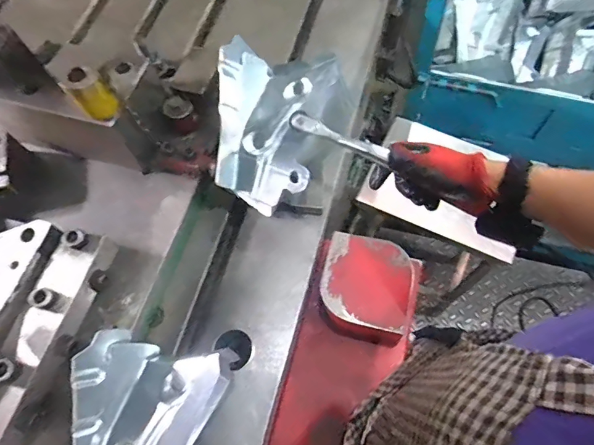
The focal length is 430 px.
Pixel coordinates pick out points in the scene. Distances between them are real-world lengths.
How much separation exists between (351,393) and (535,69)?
3.415 ft

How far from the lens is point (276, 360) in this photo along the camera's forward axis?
0.55 meters

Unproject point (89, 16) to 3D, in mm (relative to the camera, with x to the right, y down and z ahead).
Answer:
(-365, -365, 802)

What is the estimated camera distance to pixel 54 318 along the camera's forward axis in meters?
0.51

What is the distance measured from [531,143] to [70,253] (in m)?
1.00

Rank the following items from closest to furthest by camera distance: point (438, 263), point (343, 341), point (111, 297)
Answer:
point (111, 297), point (343, 341), point (438, 263)

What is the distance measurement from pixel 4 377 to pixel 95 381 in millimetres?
85

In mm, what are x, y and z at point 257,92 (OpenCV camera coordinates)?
(-52, -174, 586)

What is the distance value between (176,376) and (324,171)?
330 millimetres

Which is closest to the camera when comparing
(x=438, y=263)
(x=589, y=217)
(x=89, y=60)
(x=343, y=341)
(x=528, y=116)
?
(x=589, y=217)

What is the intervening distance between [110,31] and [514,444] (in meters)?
0.89

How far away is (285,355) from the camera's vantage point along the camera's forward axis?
555mm

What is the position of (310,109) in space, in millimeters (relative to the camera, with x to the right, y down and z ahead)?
(18, -143, 546)

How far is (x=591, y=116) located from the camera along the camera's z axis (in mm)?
890

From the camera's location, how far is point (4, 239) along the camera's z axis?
21.35 inches

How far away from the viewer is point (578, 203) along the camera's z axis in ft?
1.35

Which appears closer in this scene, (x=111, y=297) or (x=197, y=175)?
(x=111, y=297)

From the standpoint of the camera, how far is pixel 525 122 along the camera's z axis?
96.5cm

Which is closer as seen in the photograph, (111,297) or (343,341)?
(111,297)

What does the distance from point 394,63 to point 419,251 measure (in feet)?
2.12

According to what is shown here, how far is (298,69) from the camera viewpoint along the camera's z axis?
0.58 meters

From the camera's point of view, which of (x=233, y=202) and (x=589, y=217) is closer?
(x=589, y=217)

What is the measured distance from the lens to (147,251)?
56.8 cm
